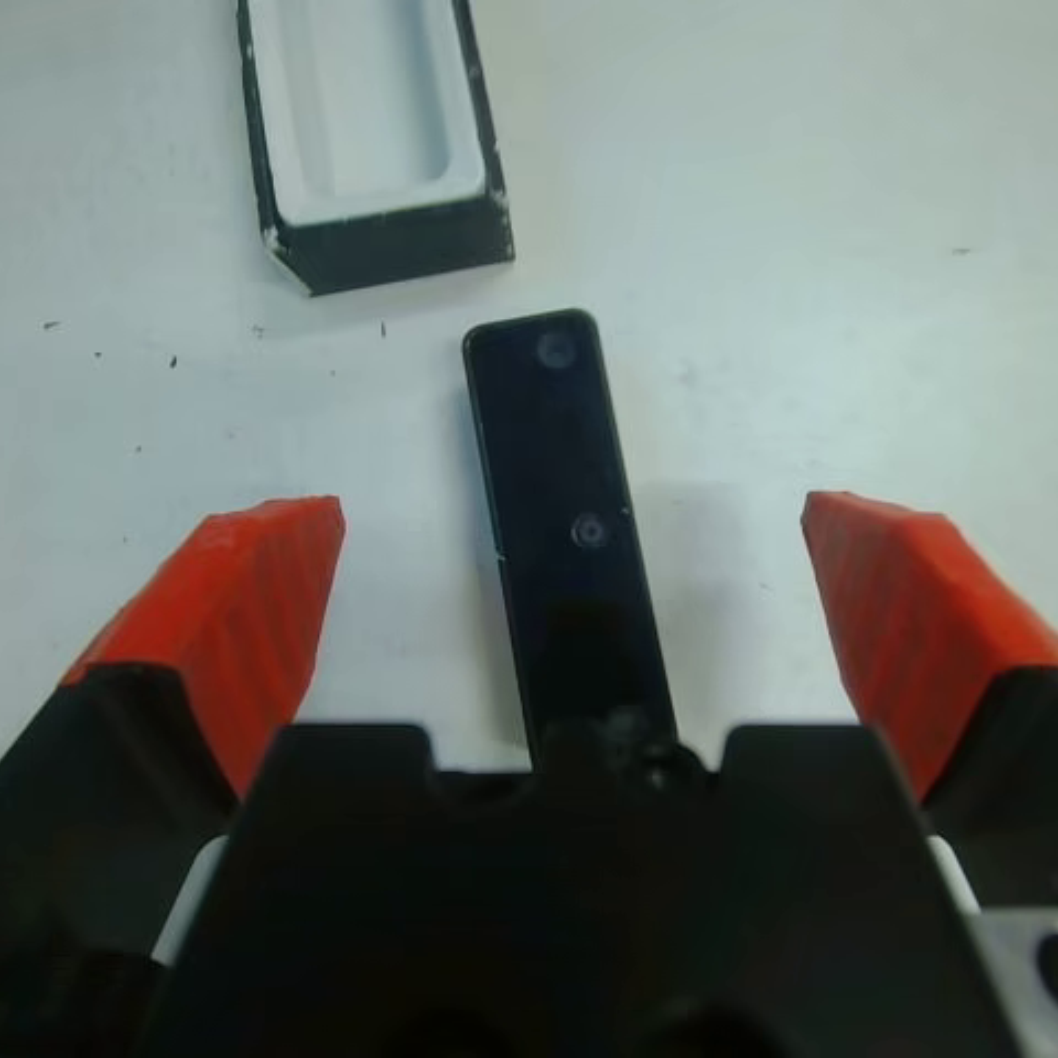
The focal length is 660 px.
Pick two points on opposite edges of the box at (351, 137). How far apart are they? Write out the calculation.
True size ≈ 4.8 cm
Edges: (249, 152), (489, 118)
Size in pixels = √((489 - 249)² + (152 - 118)²) = 242 px
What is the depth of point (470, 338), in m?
0.134
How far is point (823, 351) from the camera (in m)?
0.144
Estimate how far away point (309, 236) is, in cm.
13.0
